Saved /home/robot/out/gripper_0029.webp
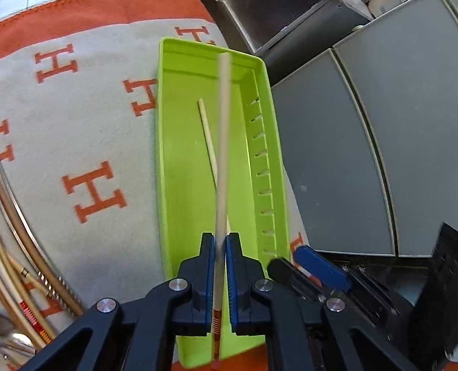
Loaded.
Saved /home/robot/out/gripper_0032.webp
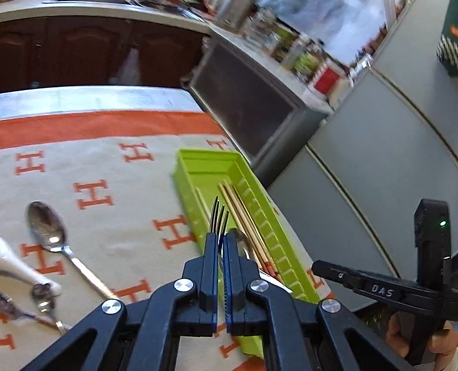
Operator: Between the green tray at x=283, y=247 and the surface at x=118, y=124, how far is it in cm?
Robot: 34.1 cm
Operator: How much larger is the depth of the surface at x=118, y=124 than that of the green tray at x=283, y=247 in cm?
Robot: 5.2 cm
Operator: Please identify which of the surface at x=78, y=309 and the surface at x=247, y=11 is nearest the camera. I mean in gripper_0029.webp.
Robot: The surface at x=78, y=309
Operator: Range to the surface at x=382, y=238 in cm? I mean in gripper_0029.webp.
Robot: 50.4 cm
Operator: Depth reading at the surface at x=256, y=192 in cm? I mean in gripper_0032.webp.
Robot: 36.2 cm
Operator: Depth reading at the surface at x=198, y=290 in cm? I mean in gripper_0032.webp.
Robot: 7.9 cm
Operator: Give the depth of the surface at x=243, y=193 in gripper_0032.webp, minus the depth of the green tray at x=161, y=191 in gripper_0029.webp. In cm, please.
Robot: 20.5 cm
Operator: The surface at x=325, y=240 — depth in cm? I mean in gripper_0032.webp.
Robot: 68.8 cm
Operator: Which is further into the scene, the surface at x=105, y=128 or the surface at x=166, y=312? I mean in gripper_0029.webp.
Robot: The surface at x=105, y=128
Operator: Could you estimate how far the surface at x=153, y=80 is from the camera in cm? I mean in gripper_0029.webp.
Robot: 21.5 cm
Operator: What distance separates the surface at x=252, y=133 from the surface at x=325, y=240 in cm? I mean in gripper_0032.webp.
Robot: 46.1 cm
